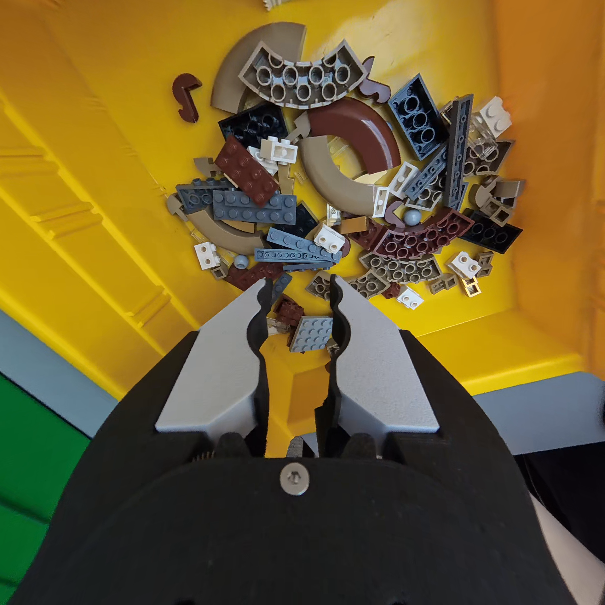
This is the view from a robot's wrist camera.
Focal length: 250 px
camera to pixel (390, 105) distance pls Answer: about 11.9 centimetres
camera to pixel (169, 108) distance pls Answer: about 13.4 centimetres
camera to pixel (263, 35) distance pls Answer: about 11.2 centimetres
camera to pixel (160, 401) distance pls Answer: about 7.0 centimetres
